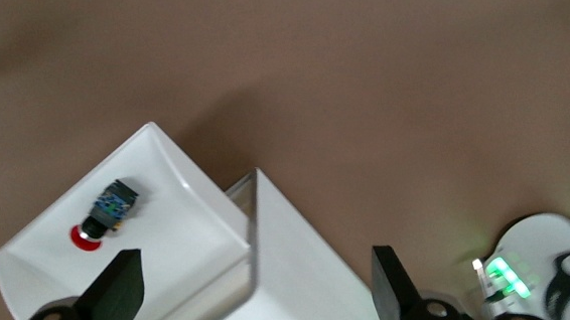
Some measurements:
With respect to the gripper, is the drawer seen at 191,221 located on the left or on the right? left
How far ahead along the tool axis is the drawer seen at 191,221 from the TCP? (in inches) approx. 11.4 in
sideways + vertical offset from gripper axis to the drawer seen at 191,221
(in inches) 3.7 in left, 4.1 in down
